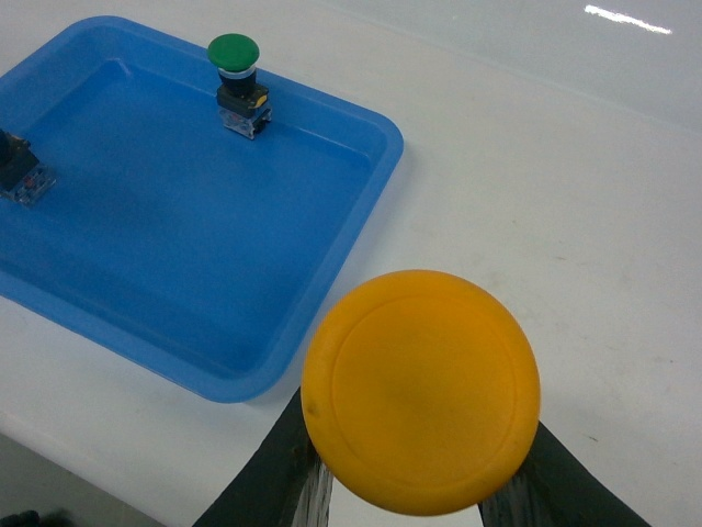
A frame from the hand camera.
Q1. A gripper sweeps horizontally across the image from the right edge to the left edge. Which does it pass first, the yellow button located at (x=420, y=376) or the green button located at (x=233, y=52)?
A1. The yellow button

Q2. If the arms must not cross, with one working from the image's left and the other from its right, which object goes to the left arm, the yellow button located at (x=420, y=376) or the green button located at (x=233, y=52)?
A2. The green button

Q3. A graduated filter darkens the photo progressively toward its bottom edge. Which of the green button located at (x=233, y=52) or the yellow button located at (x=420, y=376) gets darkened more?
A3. The yellow button

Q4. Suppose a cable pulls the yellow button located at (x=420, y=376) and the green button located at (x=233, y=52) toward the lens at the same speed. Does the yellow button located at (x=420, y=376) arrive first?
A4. Yes

